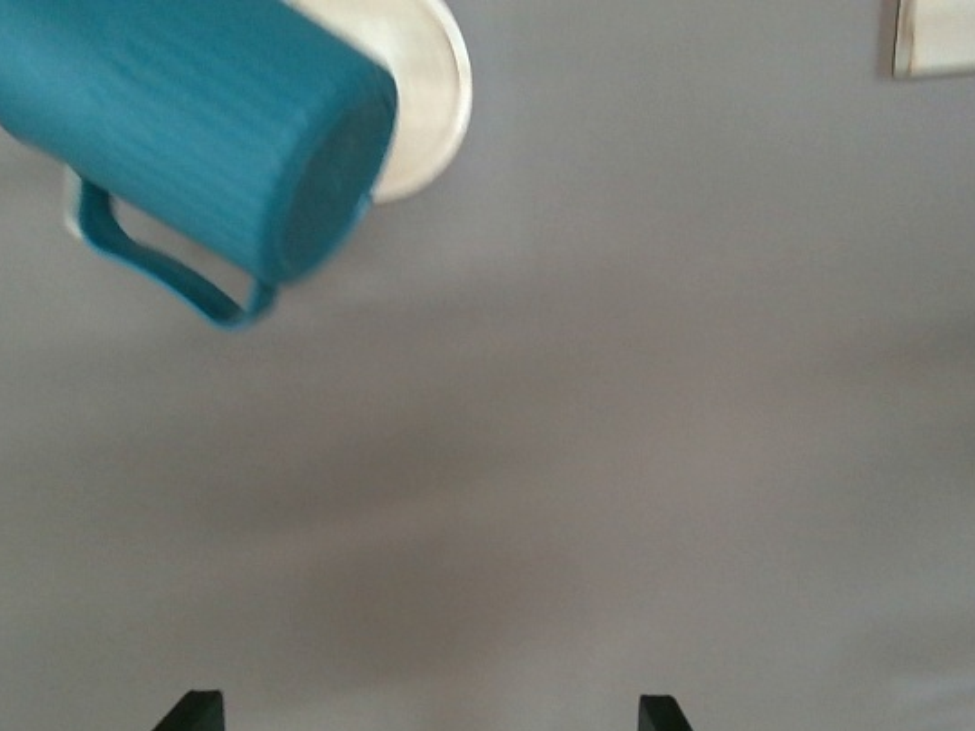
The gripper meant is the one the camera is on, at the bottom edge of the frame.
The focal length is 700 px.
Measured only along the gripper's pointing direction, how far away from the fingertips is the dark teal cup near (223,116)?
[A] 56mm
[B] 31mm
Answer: B
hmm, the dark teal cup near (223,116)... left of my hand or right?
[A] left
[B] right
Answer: A
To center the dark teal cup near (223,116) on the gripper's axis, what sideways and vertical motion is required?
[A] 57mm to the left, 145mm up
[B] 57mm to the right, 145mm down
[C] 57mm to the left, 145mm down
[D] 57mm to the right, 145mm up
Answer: A
